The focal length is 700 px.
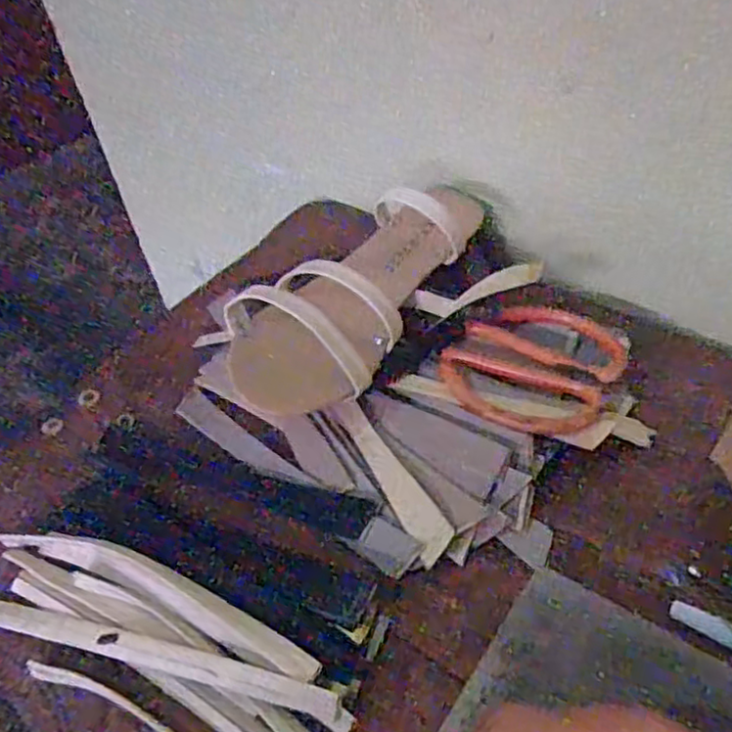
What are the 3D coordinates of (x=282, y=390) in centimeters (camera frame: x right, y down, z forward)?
(-4.8, 1.4, 40.3)

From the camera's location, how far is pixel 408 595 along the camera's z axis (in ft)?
1.11

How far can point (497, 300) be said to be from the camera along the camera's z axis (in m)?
0.43

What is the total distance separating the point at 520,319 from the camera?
16.97 inches

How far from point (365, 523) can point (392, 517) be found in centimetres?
1.5

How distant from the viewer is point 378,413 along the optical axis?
388 millimetres

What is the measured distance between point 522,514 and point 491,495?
1.9 centimetres

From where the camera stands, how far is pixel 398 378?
395 mm

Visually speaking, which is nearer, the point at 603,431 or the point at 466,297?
the point at 603,431

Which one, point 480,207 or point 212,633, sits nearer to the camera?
point 212,633

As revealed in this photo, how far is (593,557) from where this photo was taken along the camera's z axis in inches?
13.65

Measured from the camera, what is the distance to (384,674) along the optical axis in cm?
31.4

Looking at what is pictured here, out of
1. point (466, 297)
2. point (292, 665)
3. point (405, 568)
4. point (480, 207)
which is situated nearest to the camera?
point (292, 665)

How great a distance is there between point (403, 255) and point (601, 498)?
198mm

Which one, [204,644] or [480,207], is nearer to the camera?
[204,644]

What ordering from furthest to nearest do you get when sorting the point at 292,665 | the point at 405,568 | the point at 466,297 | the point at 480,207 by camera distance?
the point at 480,207
the point at 466,297
the point at 405,568
the point at 292,665

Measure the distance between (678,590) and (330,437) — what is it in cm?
19.1

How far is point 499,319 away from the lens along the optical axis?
0.43 metres

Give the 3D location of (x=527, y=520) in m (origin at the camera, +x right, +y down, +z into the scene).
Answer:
(0.084, 0.080, 0.360)

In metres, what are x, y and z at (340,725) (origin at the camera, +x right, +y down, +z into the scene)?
(-0.011, 0.151, 0.293)

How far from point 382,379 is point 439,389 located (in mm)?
33

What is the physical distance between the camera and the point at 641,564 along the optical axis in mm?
344
